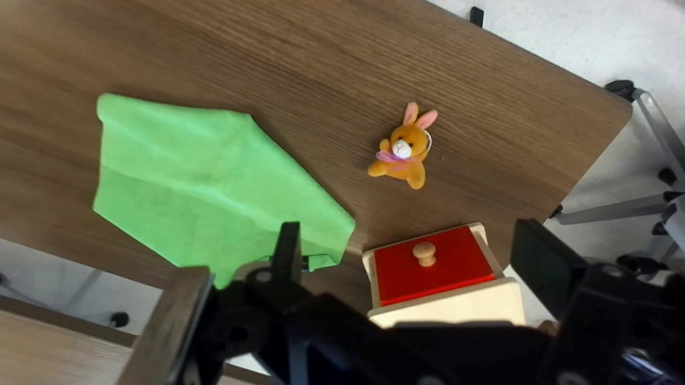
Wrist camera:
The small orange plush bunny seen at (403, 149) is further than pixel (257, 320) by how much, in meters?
Around 0.28 metres.

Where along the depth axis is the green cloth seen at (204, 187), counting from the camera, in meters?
Around 0.46 metres.

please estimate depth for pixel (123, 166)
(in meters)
Around 0.45 metres.

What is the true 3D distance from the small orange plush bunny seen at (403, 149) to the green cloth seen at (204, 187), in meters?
Around 0.23 metres.

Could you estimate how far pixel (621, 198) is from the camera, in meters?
Around 1.33 metres.

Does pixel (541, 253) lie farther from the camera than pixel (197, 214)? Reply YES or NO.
NO.

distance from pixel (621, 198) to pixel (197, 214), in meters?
Around 1.40 metres.

